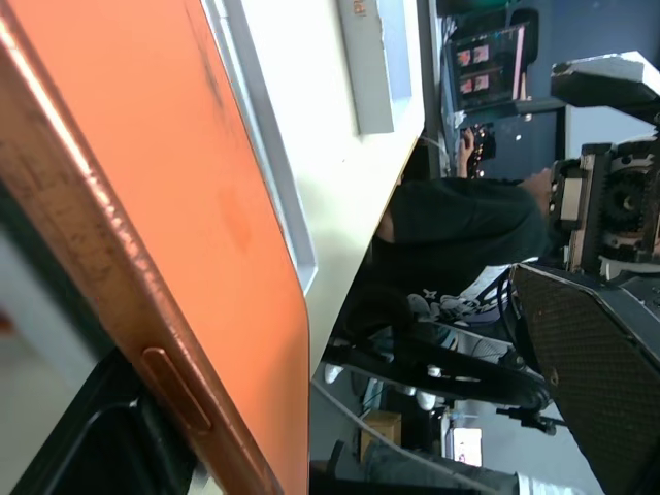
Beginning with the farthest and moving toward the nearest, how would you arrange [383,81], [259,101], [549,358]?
1. [383,81]
2. [259,101]
3. [549,358]

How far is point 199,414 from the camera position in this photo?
6.1 centimetres

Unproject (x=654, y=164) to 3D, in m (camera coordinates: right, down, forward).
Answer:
(0.142, -0.037, 0.174)

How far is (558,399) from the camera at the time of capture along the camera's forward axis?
8.1 centimetres

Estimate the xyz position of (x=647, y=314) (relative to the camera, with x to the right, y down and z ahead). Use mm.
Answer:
(52, 11, 66)

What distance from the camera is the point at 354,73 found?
12.97 inches

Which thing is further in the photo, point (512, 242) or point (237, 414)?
point (512, 242)

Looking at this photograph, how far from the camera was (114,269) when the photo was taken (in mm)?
55

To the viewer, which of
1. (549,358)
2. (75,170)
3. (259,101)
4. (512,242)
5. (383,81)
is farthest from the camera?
(512,242)

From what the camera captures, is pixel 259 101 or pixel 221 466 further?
pixel 259 101

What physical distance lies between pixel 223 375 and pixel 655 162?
0.658ft

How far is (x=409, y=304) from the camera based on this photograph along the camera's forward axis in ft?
3.29

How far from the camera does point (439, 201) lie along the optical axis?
94.2 cm

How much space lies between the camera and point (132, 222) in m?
0.06

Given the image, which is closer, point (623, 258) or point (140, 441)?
point (140, 441)

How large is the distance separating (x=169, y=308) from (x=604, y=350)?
7.1 centimetres

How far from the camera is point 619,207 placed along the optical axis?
7.30 inches

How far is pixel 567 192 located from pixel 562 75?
0.06 meters

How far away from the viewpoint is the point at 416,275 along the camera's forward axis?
96.6cm

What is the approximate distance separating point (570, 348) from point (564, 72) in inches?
5.28

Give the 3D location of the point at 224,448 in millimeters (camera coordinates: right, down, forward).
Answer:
(-17, 33, 66)

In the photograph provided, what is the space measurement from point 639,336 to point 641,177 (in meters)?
0.16
